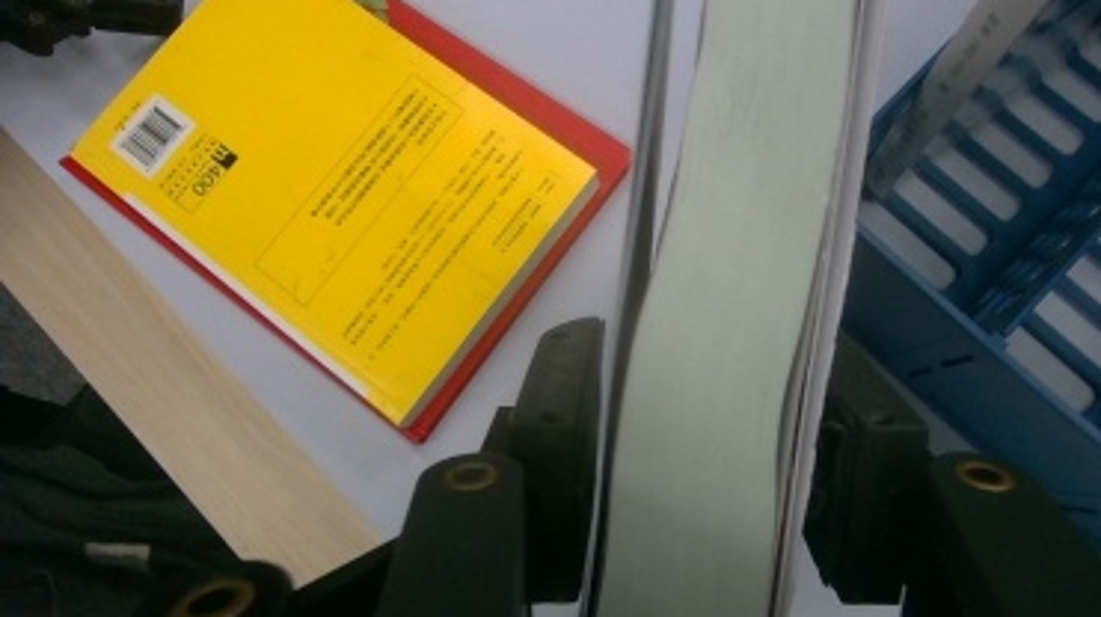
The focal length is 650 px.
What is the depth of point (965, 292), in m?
0.302
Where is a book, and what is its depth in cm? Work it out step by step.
Position in the image: (354, 170)
Edge pixels: (177, 35), (527, 300)
Apparent size = √((527 - 177)² + (300 - 35)²) = 439 px
Real size ≈ 22.3 cm
Distance from the camera = focal length × real size / apparent size = 650 × 22.3 / 439 = 33.0 cm
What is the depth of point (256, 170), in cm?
30.7
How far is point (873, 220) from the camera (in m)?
0.313
